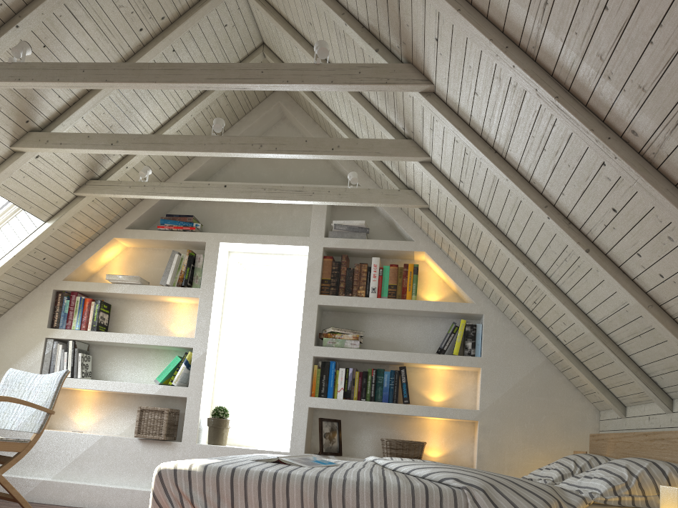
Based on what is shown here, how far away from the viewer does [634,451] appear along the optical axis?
2.66m

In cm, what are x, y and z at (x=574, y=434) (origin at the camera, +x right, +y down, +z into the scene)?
(138, 105, 359)

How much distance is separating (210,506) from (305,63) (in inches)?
64.7

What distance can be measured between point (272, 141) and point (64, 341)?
7.46ft

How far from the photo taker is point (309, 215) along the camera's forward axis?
173 inches

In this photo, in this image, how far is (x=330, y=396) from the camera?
3861 mm

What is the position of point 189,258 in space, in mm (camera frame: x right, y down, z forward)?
(-986, 31, 4182)

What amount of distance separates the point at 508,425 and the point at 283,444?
1425mm

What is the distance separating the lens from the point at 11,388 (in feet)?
10.6

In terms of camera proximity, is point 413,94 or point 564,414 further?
point 564,414

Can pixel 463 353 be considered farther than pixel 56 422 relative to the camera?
No

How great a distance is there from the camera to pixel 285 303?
4411 millimetres

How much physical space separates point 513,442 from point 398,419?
0.73 metres

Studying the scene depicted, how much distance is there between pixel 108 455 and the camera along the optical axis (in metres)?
3.88

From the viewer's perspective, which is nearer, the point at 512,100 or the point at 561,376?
the point at 512,100

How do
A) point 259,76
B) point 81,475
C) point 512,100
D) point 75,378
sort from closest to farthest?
point 512,100 → point 259,76 → point 81,475 → point 75,378

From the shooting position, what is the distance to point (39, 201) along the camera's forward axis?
12.1 ft

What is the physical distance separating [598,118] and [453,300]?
250 centimetres

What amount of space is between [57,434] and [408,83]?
10.3 feet

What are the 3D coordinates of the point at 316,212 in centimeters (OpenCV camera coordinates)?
(-15, -27, 418)

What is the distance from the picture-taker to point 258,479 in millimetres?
1935

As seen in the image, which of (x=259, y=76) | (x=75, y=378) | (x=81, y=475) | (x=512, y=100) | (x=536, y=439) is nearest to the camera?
(x=512, y=100)

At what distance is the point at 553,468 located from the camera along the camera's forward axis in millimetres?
2734
